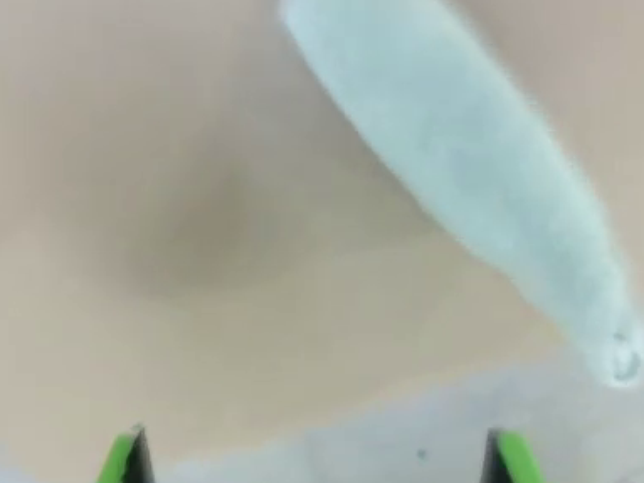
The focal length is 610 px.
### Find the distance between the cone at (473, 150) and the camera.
Close to 0.239 meters.

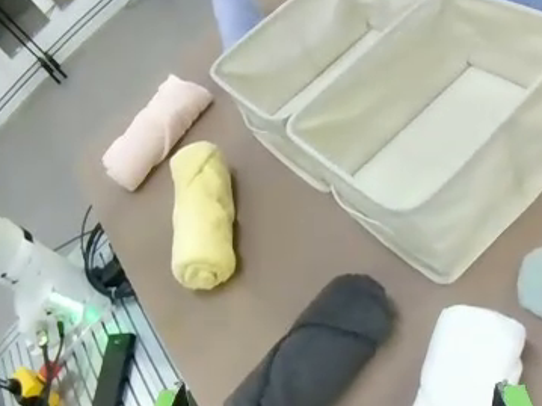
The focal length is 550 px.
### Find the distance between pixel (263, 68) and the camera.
Close to 0.821 meters.

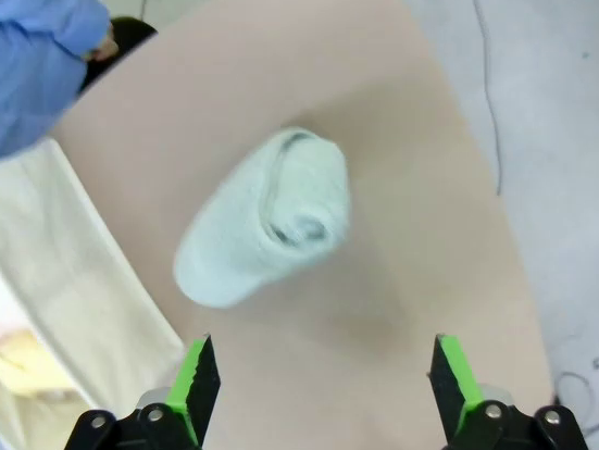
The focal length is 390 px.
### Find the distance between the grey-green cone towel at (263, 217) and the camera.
Close to 0.154 meters.

